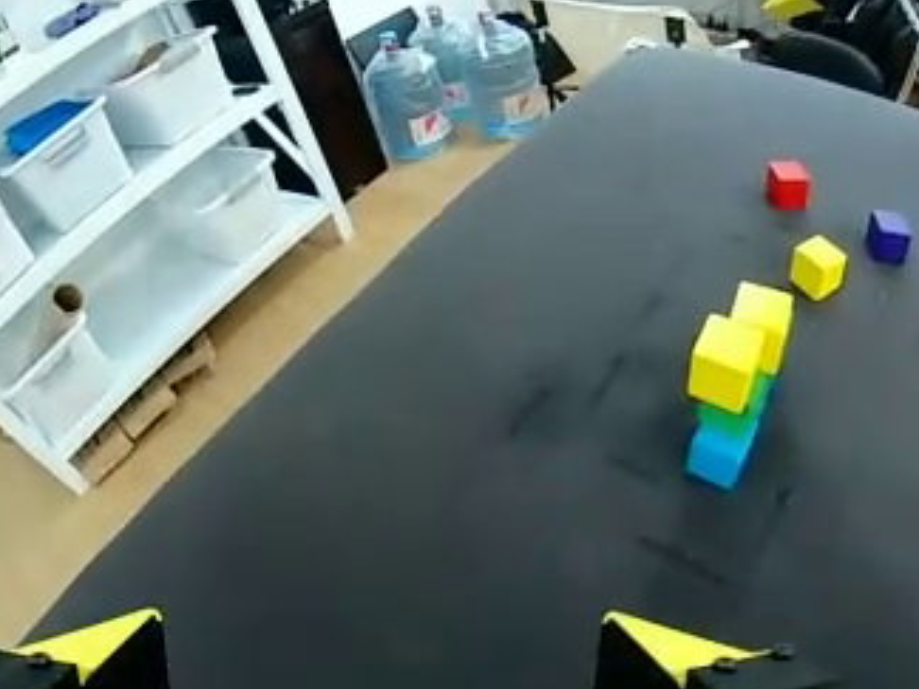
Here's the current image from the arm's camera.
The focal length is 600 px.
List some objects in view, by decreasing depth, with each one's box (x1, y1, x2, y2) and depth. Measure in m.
1. large water bottle: [411, 6, 474, 122]; 1.741 m
2. large water bottle: [363, 34, 451, 162]; 1.723 m
3. large water bottle: [468, 11, 545, 139]; 1.660 m
4. white metal shelf: [51, 193, 329, 456]; 1.601 m
5. white plastic bin: [159, 147, 284, 264]; 1.467 m
6. white plastic bin: [6, 312, 113, 439]; 1.341 m
7. white plastic bin: [105, 28, 233, 147]; 1.230 m
8. white plastic bin: [0, 99, 130, 233]; 1.150 m
9. red cube: [766, 159, 811, 210]; 0.384 m
10. yellow cube: [791, 235, 848, 301]; 0.322 m
11. blue cube: [686, 425, 757, 491]; 0.276 m
12. yellow cube: [732, 281, 794, 374]; 0.244 m
13. yellow cube: [686, 315, 763, 414]; 0.238 m

